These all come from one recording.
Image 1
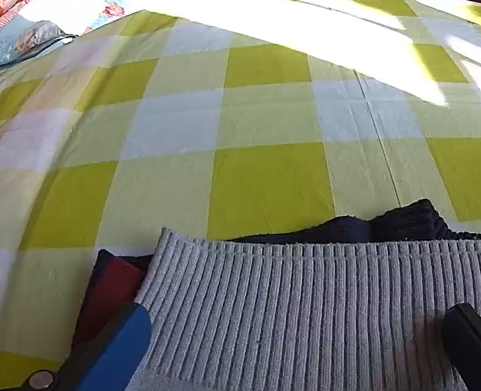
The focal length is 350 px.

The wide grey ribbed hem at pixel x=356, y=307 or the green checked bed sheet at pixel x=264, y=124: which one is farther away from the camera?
the green checked bed sheet
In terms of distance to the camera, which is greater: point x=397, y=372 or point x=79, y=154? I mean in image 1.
point x=79, y=154
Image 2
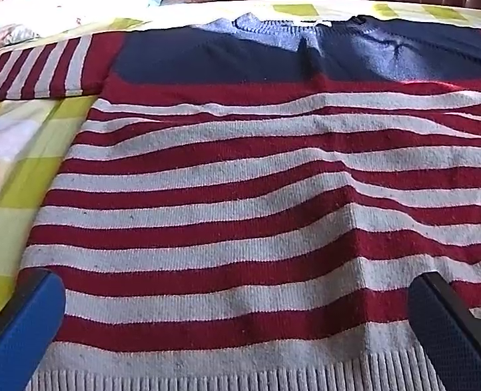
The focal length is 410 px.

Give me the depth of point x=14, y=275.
0.204 m
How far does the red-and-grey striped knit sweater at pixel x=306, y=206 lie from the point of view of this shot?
0.218 m
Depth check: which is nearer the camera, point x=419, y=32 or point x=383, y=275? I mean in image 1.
point x=383, y=275
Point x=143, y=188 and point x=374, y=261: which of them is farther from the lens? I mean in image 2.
point x=143, y=188
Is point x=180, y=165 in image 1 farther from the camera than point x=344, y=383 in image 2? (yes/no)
yes
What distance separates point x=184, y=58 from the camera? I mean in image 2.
0.385 m
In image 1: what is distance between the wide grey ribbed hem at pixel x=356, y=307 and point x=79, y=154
0.179 m
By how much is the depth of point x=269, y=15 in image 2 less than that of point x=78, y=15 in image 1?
0.126 m
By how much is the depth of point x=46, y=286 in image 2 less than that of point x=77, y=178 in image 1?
0.088 m
